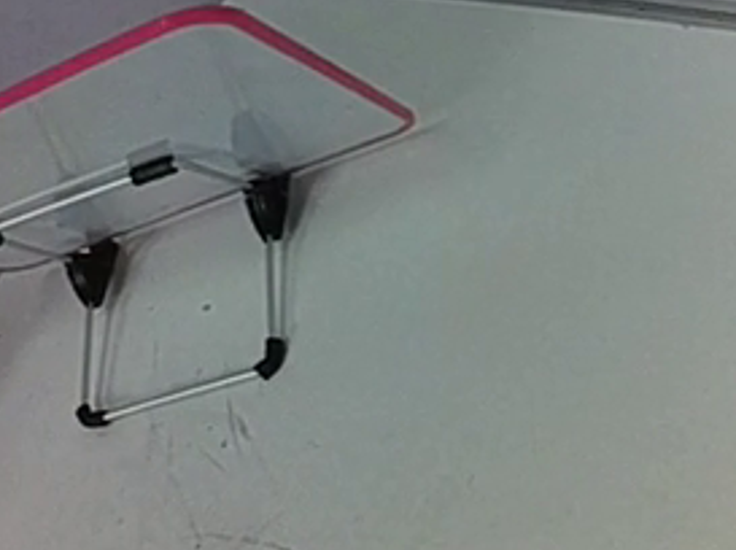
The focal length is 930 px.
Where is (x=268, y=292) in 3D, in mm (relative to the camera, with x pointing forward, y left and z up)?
(602, 65, -12)

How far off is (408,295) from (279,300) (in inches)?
3.68

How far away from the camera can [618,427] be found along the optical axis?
43.4 cm

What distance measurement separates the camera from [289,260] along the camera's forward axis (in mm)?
609

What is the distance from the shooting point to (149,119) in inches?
17.30

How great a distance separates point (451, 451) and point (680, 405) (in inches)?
4.69

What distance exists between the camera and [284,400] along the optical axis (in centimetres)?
54.5

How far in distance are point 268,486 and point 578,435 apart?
7.01 inches

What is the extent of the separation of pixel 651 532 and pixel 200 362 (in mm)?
312

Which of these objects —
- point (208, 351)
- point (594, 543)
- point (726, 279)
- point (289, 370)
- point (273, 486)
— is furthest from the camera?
point (208, 351)

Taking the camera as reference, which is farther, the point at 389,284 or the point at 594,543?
the point at 389,284

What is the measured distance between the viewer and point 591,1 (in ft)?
2.050

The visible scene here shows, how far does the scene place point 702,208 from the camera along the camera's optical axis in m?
0.478

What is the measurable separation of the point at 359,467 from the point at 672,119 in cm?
27.0

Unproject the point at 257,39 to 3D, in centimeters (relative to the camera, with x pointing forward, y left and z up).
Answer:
(37.0, 4.6, 9.5)

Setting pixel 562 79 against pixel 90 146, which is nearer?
pixel 90 146

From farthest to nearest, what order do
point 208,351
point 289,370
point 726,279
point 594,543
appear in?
point 208,351 > point 289,370 > point 726,279 > point 594,543

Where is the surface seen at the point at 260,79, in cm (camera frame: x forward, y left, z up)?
(42.3, 5.1, 8.9)

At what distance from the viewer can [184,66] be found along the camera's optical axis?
38.4 cm

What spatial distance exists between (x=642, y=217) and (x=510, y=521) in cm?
18.3

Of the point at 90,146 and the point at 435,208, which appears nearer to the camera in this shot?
the point at 90,146

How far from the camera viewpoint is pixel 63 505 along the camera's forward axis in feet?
1.913

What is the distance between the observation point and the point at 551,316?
48.8 cm
